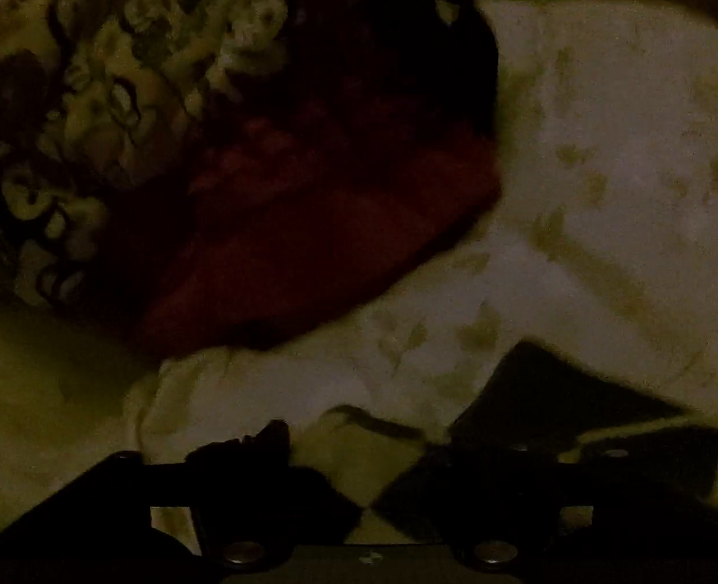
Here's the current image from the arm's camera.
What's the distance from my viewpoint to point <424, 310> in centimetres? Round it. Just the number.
26
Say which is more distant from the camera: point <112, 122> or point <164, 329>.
point <164, 329>
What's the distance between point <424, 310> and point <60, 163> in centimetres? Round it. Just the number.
27
